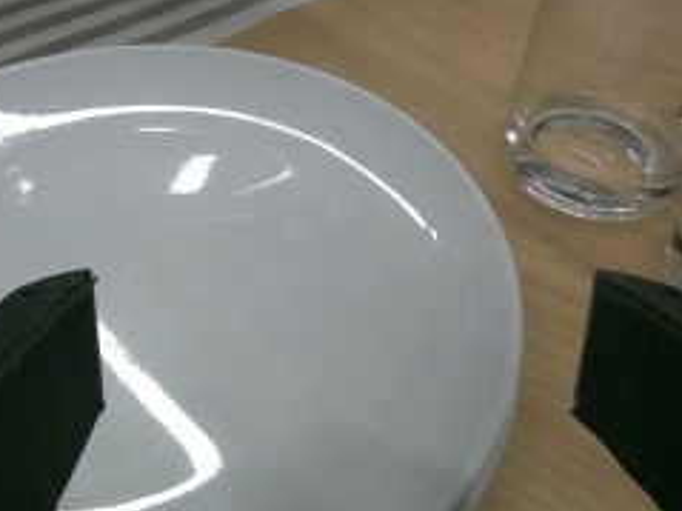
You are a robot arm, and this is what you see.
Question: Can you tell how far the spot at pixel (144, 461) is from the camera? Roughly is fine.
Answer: Somewhere near 0.14m.

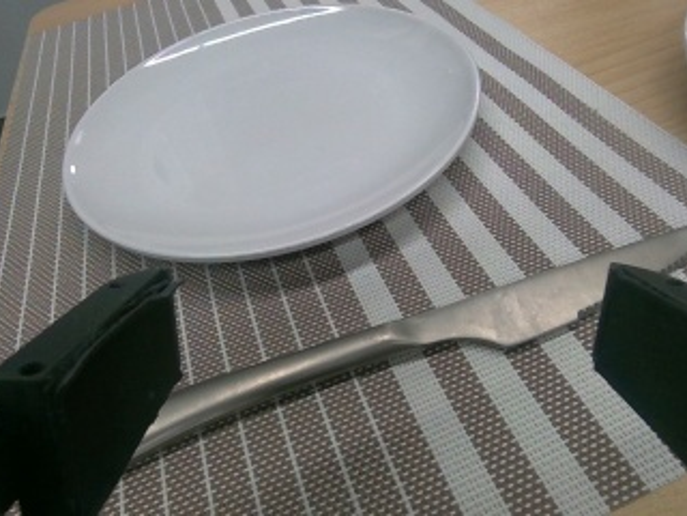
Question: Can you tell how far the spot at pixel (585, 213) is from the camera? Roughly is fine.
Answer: Somewhere near 0.18m.

